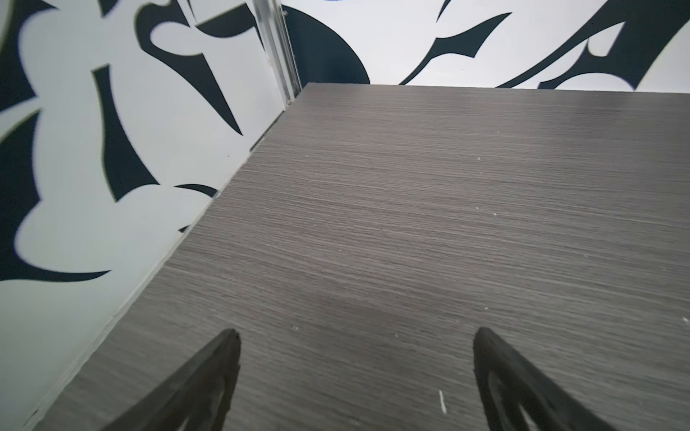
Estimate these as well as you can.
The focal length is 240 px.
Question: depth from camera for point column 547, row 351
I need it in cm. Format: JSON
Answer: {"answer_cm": 15}

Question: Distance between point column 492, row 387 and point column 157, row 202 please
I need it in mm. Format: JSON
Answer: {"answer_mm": 335}

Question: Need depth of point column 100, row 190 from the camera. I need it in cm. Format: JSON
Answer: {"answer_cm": 23}

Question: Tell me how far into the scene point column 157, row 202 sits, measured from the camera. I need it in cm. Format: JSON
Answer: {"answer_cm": 27}

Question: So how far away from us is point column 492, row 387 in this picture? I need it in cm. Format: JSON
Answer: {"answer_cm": 8}

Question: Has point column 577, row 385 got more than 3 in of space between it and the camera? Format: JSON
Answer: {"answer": true}

